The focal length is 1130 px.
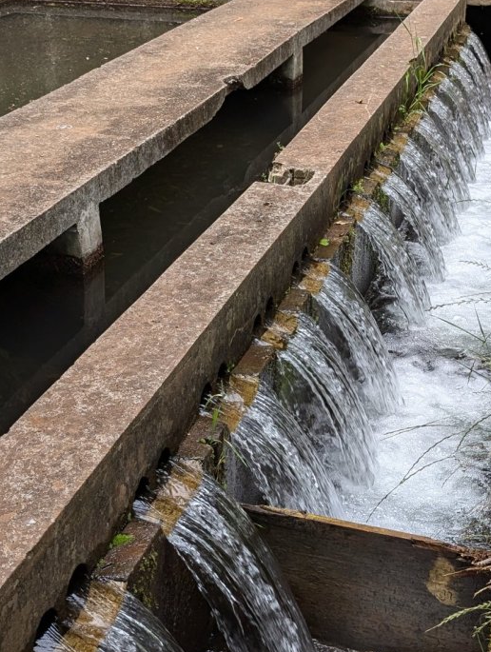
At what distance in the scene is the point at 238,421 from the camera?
3652 millimetres

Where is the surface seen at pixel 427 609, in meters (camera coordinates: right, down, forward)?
(0.54, 0.84, 3.39)

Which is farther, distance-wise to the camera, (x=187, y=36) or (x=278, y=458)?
(x=187, y=36)

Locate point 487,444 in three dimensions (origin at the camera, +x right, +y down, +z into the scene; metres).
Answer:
(0.96, 0.47, 4.49)

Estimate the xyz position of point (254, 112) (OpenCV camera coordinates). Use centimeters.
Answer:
(6, -143, 751)

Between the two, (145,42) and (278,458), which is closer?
(278,458)

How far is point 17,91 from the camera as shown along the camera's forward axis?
23.4ft

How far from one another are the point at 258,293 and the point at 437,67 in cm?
445

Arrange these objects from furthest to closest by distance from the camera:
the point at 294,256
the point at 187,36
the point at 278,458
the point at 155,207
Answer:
the point at 187,36
the point at 155,207
the point at 294,256
the point at 278,458

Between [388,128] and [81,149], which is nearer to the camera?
[81,149]

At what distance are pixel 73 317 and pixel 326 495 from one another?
4.55 feet

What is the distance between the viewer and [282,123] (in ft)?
24.0

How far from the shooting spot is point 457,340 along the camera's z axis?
5413 millimetres

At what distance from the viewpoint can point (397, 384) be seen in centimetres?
498

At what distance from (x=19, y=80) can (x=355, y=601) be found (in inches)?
197

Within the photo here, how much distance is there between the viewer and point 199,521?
321 cm

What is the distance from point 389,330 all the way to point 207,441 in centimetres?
220

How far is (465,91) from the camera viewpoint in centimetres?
817

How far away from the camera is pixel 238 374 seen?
12.8ft

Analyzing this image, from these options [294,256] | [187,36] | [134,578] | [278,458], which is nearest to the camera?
[134,578]

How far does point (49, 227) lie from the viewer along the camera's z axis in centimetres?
433

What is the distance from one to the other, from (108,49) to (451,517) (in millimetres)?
5407

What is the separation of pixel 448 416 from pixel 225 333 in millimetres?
1367
